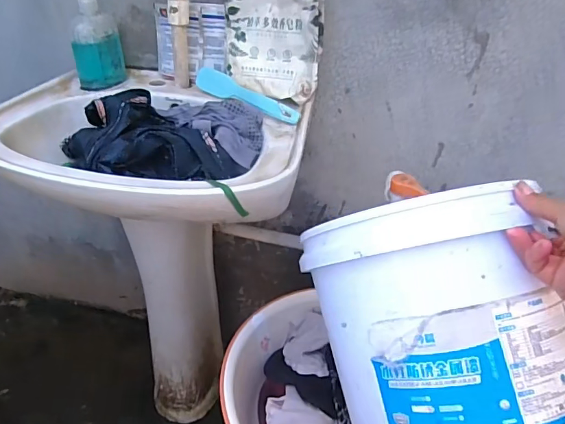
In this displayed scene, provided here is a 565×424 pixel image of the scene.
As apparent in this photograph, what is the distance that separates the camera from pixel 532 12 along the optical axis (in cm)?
66.0

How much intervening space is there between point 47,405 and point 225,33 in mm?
995

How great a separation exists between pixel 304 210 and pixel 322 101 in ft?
0.768

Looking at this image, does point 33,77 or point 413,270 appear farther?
point 33,77

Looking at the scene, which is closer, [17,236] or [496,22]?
[496,22]

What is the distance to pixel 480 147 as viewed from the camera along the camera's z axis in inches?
31.04

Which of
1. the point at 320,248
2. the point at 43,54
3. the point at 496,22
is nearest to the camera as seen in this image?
the point at 320,248

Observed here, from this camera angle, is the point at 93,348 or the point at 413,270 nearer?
the point at 413,270

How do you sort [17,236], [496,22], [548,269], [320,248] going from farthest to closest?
[17,236] → [496,22] → [320,248] → [548,269]

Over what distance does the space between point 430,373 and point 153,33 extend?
0.678 meters

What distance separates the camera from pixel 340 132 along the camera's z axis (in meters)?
0.809

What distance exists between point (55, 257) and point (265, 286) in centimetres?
61.2

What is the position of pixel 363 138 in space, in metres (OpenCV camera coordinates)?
(0.141, -0.131, 0.809)

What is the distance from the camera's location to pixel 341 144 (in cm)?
82.2

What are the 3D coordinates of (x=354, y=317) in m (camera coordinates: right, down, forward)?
(0.071, 0.105, 0.452)

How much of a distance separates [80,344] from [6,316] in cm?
26.1

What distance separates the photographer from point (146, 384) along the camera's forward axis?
1073 millimetres

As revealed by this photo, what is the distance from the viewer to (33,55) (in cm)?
80.7

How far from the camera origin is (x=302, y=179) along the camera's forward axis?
0.878 m

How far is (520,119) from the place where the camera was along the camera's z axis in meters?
0.749

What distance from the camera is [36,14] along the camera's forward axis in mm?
760

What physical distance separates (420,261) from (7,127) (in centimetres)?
58.9

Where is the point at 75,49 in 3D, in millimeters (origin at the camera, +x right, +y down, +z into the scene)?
(-341, -269, 692)
